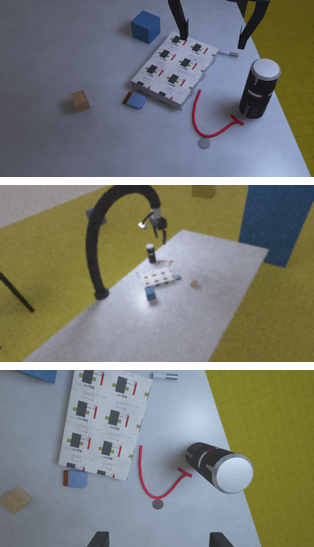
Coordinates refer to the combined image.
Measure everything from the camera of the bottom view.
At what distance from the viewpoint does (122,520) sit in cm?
35.3

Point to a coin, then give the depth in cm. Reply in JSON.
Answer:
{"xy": [157, 504], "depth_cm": 35.0}

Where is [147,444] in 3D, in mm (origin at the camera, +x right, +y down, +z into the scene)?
(-19, -27, 323)

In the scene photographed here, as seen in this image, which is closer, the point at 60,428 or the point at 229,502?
the point at 60,428

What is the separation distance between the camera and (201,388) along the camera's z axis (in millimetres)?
310

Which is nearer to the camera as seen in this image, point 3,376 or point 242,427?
point 3,376

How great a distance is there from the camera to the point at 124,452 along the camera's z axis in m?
0.296

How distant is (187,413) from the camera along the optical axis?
0.318m

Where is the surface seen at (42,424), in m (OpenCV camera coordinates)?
(-0.215, -0.064, 0.297)

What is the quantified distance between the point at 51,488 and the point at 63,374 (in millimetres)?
219

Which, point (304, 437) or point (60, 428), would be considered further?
point (304, 437)

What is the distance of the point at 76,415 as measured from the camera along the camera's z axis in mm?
275

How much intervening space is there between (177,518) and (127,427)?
0.224 metres

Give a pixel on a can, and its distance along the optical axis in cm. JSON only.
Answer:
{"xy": [220, 467], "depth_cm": 20.2}

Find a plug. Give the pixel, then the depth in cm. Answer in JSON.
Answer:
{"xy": [75, 479], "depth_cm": 31.4}

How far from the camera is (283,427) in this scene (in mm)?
1000

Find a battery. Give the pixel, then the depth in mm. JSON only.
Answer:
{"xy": [165, 376], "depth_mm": 290}

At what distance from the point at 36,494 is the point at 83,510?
97 mm

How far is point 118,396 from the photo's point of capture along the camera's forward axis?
0.275 m

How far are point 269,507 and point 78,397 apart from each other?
1273 millimetres

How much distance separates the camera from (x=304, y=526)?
116.2 cm

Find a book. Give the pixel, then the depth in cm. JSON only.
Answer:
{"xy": [103, 419], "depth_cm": 28.1}
